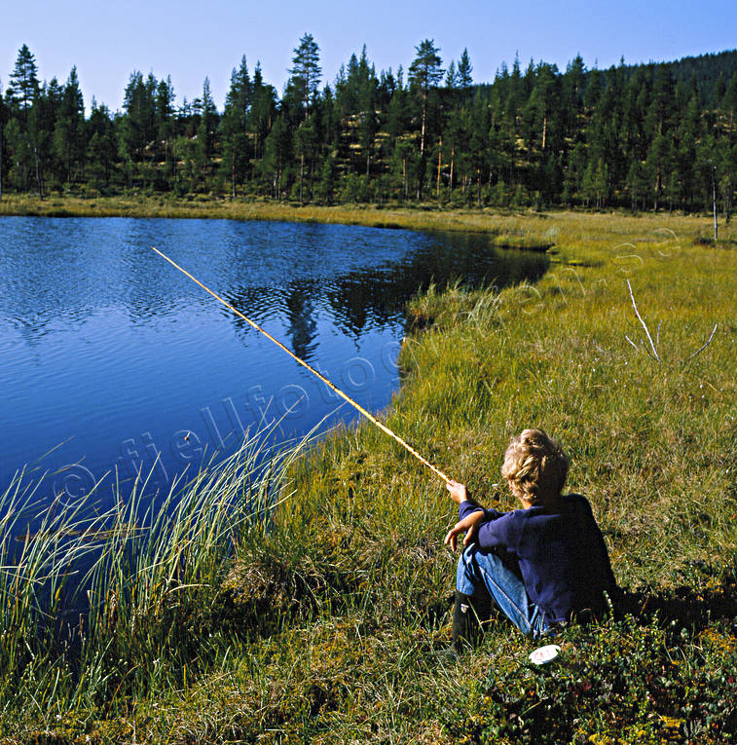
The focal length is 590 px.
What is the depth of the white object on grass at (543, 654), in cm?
250.4
